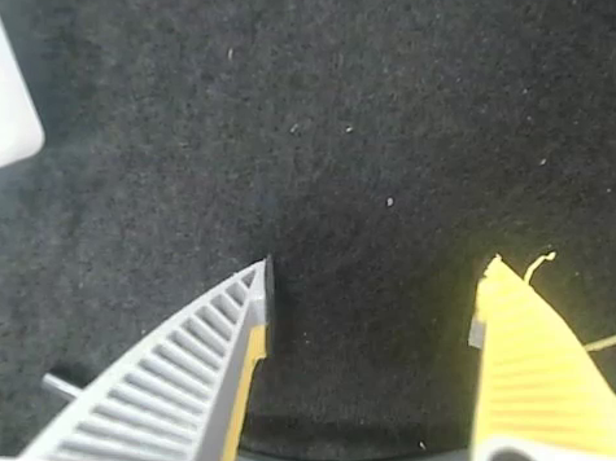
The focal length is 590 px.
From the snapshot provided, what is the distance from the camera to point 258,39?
0.114 meters

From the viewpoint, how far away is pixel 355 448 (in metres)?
0.135

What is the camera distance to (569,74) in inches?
4.73

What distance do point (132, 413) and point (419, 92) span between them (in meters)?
0.079

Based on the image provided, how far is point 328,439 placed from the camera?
5.29 inches

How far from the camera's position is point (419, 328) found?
5.08 inches

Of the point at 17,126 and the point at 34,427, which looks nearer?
the point at 17,126

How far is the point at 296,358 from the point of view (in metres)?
0.129

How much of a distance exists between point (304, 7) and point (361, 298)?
0.200 ft

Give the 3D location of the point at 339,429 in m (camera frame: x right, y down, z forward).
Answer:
(0.007, 0.044, 0.134)

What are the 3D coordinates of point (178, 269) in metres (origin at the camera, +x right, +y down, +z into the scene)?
(-0.026, 0.008, 0.122)

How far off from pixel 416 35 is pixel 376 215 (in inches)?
1.48

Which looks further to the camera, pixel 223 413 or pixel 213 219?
pixel 213 219

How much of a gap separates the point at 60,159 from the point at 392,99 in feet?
0.218

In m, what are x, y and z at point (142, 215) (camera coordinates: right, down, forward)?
(-0.033, -0.003, 0.120)

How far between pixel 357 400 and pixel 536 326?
0.047 meters

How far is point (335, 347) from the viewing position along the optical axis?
129 millimetres

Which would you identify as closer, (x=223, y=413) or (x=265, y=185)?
(x=223, y=413)

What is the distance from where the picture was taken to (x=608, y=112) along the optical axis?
0.401 ft

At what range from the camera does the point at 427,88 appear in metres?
0.119

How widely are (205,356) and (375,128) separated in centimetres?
5.6
